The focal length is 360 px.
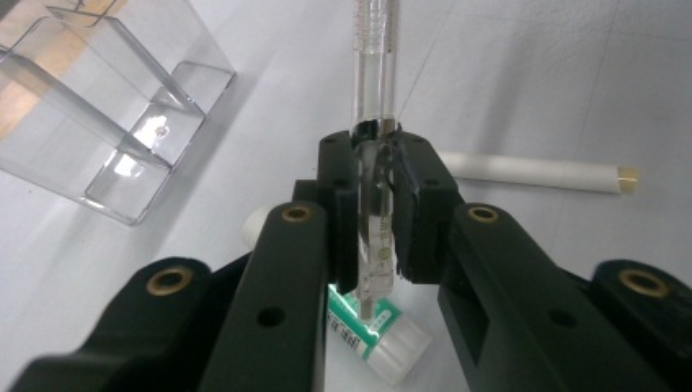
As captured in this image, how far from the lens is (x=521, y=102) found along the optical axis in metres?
0.191

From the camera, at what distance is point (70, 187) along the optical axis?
0.174 meters

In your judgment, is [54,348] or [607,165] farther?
[54,348]

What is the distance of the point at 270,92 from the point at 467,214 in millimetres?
193

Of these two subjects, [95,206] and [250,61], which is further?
[250,61]

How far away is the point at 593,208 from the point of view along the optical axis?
160mm

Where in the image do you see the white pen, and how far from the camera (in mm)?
(539, 172), 162 mm

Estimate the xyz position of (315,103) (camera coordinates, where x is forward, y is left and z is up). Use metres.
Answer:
(0.224, 0.019, 0.058)

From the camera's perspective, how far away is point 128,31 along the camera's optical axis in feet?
0.569

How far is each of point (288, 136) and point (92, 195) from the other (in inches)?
4.31

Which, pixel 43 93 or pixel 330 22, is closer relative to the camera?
pixel 43 93

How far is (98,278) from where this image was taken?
0.206 metres

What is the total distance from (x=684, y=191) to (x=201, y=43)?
265 mm

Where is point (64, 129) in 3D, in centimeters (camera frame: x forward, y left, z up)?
(16.3, 13.0, 3.1)

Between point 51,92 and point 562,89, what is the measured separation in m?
0.247

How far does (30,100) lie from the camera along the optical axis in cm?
14.8

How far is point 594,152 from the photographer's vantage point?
0.170m

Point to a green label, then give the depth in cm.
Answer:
(371, 332), 13.6 cm

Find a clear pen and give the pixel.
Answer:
(376, 66)

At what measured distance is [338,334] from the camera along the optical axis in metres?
0.147
